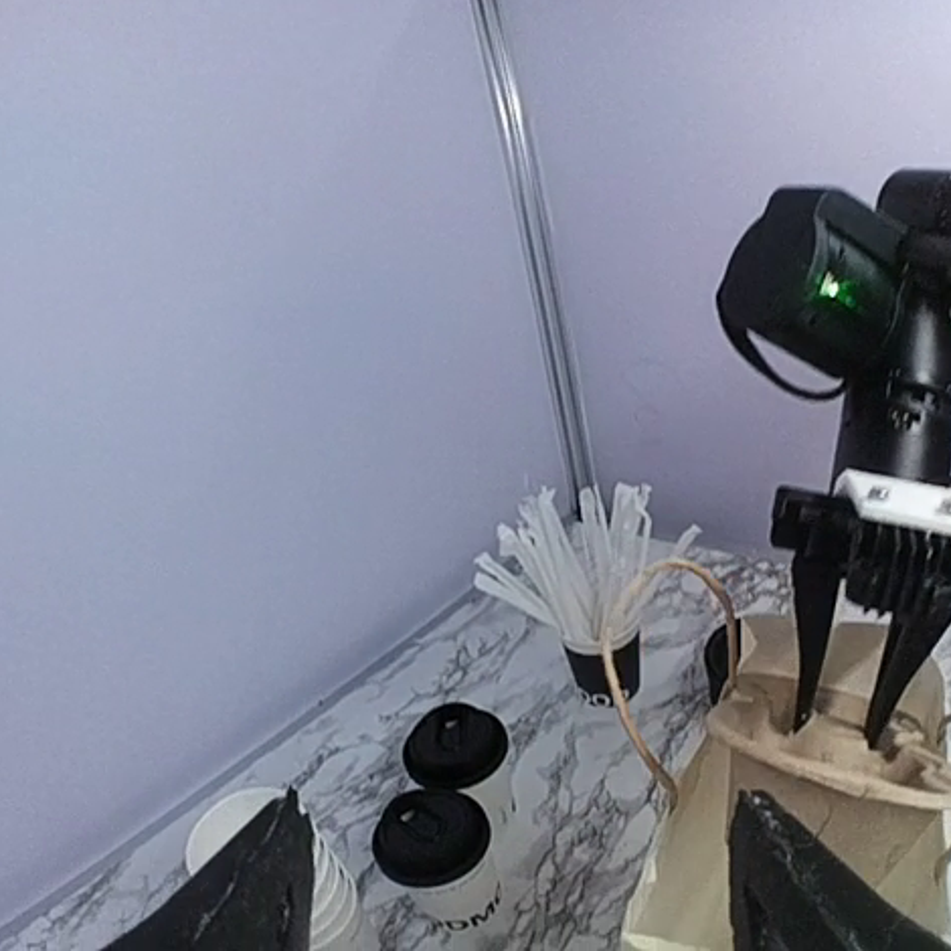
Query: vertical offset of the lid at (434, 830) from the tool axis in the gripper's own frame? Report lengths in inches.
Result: 13.0 down
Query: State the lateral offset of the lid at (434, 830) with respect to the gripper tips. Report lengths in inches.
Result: 2.3 to the left
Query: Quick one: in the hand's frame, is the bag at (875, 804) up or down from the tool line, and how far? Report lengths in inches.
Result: 4.1 down
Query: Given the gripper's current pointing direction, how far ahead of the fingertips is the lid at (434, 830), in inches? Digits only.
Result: 9.4
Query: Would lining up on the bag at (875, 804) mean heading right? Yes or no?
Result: Yes.
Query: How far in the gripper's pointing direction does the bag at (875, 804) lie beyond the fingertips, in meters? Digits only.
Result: 0.075
